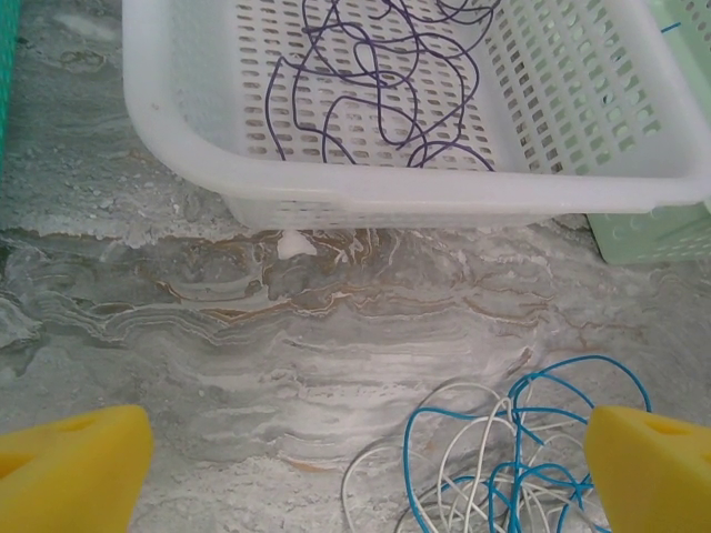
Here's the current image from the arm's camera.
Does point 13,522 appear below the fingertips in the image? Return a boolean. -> true
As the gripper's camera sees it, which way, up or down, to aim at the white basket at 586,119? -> up
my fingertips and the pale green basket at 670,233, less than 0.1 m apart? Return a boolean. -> false
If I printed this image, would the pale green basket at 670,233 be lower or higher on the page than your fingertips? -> higher
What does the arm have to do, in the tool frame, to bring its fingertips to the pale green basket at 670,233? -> 0.182 m to the right, 0.021 m down and 0.175 m forward
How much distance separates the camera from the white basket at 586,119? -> around 0.263 m
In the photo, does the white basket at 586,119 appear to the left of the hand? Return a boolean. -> false
